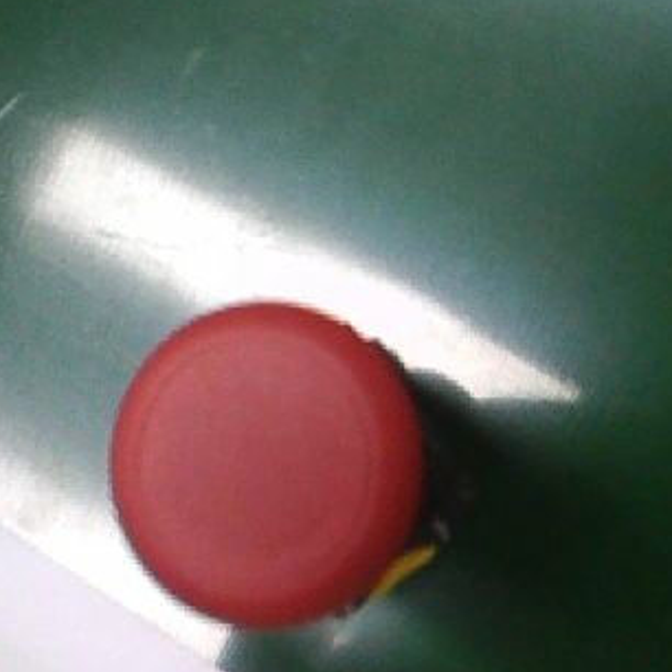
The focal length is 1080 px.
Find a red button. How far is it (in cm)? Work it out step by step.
Location: (269, 433)
Edges: (266, 304), (266, 624)
Apparent size = 624 - 304 = 320 px
Physical size ≈ 3.2 cm
Distance from the camera = focal length × physical size / apparent size = 1080 × 3.2 / 320 = 10.8 cm
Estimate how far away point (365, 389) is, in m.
0.106
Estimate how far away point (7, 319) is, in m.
0.216
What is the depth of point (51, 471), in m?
0.212
